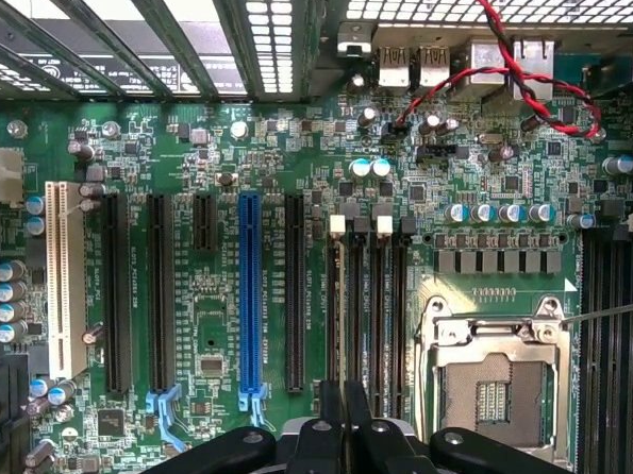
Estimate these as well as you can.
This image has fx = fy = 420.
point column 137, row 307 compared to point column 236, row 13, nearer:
point column 236, row 13
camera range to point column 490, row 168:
7.9 inches
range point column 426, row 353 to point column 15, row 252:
7.8 inches
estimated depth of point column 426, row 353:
7.9 inches
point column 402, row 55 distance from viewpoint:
7.1 inches
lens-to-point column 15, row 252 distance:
7.4 inches
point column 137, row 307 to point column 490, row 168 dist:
7.1 inches
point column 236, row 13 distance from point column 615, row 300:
8.3 inches
